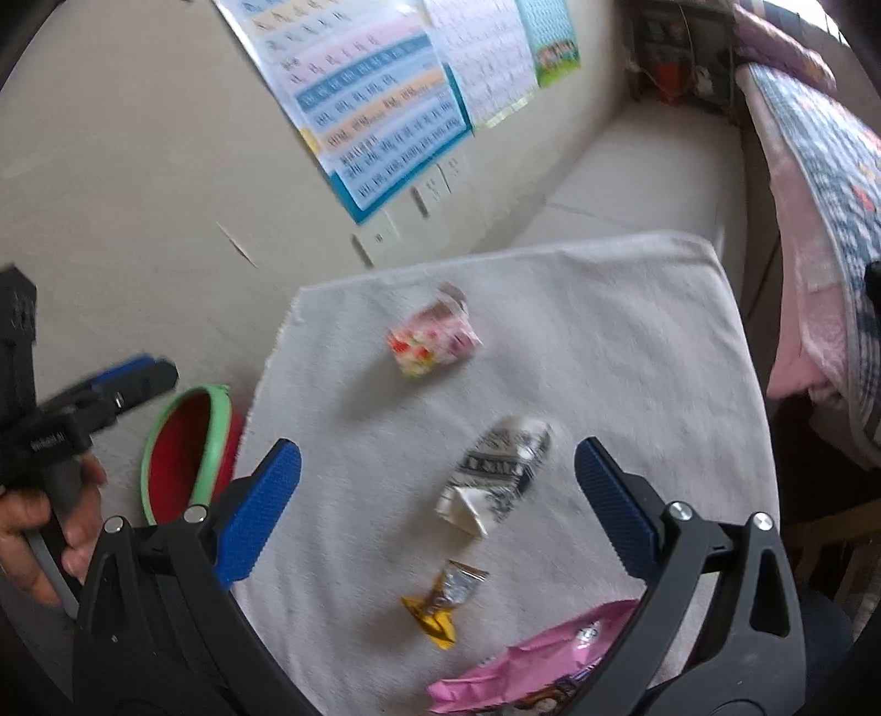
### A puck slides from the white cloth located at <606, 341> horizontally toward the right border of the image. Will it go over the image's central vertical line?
no

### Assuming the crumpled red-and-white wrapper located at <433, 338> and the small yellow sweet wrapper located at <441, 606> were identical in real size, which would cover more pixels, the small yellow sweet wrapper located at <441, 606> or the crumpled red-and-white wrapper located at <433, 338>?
the small yellow sweet wrapper

